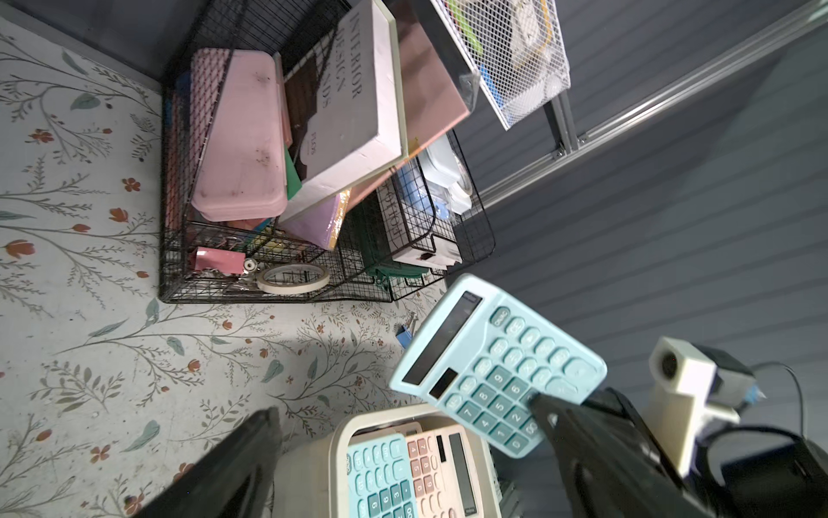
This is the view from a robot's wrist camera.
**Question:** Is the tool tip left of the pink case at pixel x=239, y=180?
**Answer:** no

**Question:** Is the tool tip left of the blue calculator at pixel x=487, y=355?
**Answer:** yes

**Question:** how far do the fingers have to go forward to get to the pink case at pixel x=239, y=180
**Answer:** Around 24.3 cm to go.

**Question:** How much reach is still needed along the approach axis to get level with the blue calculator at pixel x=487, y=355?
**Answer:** Estimated 10.8 cm.

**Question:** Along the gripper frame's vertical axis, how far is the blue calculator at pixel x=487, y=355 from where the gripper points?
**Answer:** It's 7.7 cm down.

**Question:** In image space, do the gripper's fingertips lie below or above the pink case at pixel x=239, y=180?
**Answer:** In the photo, the gripper's fingertips are below the pink case at pixel x=239, y=180.

